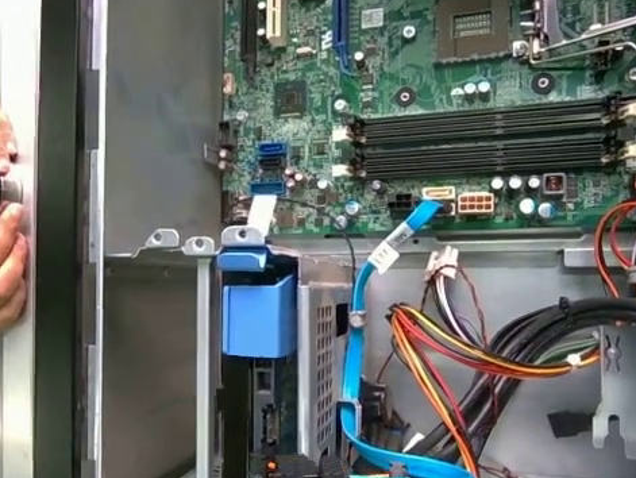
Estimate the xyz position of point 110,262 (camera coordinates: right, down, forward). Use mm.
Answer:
(-85, 10, 213)

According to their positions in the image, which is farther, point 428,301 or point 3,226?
point 3,226

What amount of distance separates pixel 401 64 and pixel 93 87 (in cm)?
18.9

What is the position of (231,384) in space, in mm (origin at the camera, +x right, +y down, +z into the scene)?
(-33, 55, 196)

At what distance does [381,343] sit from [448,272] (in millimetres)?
61

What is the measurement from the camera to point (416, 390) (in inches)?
12.79

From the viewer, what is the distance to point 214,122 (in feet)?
1.15

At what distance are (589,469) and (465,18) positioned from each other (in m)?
0.26

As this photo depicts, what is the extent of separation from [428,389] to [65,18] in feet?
0.73

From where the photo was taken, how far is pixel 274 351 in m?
0.19

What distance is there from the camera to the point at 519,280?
0.31 metres

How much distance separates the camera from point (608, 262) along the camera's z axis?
0.29m

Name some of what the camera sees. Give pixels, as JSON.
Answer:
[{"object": "blue data cable", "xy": [353, 386]}]

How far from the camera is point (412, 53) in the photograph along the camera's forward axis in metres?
0.33

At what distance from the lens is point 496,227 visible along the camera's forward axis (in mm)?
308

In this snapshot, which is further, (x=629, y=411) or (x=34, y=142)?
(x=34, y=142)

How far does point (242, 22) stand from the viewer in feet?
1.15
